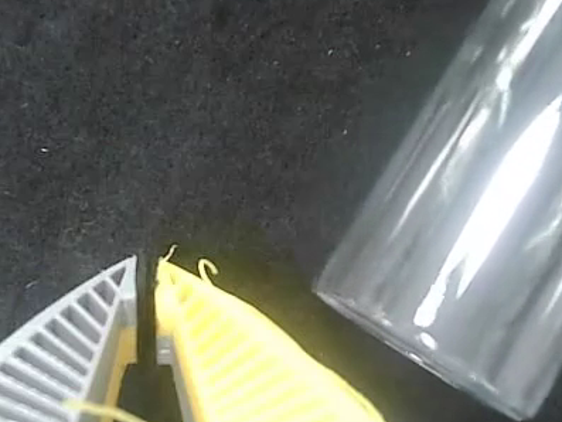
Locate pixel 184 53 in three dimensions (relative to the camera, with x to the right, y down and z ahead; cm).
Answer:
(-2.0, -3.3, 13.3)

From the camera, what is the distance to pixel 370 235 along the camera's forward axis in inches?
5.34

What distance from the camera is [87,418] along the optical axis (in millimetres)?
90

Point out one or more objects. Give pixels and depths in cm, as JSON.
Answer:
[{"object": "bottle", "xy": [510, 181], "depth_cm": 12.1}]

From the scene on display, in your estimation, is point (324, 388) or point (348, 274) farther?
point (348, 274)

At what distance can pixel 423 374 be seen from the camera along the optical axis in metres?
0.144

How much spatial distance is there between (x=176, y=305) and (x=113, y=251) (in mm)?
26

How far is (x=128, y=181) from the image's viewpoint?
13.2 cm

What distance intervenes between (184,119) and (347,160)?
36 mm

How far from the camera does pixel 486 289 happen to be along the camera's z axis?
0.118 metres

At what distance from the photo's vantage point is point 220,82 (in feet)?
0.441

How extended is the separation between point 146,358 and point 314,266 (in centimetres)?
4.0

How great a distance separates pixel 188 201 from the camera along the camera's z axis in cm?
13.4

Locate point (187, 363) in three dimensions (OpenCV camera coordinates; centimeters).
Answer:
(-1.5, 2.4, 10.1)

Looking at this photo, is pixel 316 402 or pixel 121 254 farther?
pixel 121 254

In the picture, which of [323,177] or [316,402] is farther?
[323,177]

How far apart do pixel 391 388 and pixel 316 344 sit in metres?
0.018

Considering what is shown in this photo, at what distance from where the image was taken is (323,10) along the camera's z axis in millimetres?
138
